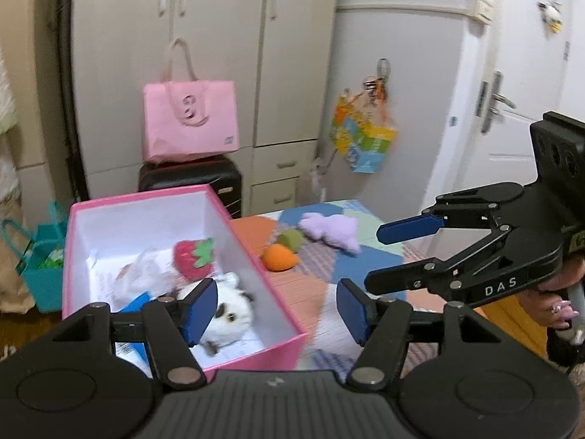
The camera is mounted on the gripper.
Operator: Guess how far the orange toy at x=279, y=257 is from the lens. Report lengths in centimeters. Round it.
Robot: 46 cm
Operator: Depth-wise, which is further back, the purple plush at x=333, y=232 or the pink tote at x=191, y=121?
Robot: the pink tote
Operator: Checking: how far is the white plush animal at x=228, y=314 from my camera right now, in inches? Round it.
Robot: 13 in
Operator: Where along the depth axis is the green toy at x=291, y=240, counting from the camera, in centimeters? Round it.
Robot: 50 cm
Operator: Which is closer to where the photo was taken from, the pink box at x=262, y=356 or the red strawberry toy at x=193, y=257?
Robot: the pink box
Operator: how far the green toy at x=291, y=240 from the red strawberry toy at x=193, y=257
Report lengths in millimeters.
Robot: 168 mm
